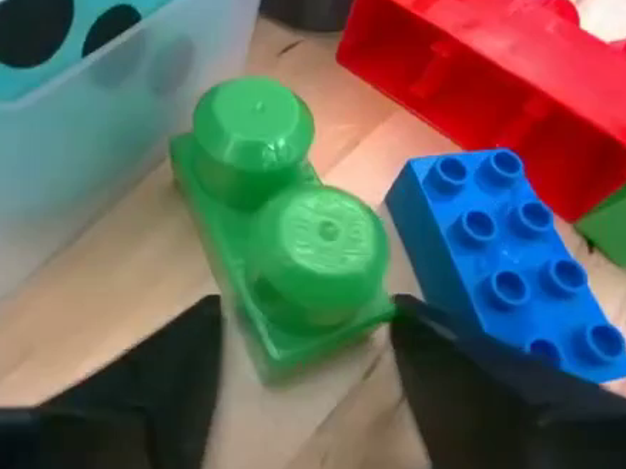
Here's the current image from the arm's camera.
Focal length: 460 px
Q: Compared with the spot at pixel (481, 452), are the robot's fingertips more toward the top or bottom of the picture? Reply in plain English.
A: The robot's fingertips are closer to the top edge than the spot at pixel (481, 452).
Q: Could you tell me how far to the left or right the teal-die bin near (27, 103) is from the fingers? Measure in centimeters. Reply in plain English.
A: The left/right displacement of the teal-die bin near (27, 103) relative to the tool tip is 5.3 centimeters left.
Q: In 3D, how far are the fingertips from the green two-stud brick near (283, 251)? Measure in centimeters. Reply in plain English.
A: Measured at the fingertips, my distance to the green two-stud brick near (283, 251) is 3.3 centimeters.
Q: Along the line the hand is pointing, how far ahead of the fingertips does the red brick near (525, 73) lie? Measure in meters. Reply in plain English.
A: Looking down the gripper's axis, the fingertips are behind the red brick near (525, 73) by 0.038 meters.
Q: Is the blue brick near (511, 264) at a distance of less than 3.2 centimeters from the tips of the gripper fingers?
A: no
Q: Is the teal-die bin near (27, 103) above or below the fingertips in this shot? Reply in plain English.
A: The teal-die bin near (27, 103) appears above the fingertips in the shot.
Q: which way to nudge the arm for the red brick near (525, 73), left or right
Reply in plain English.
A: To grasp the red brick near (525, 73), the jaws have to slide right.
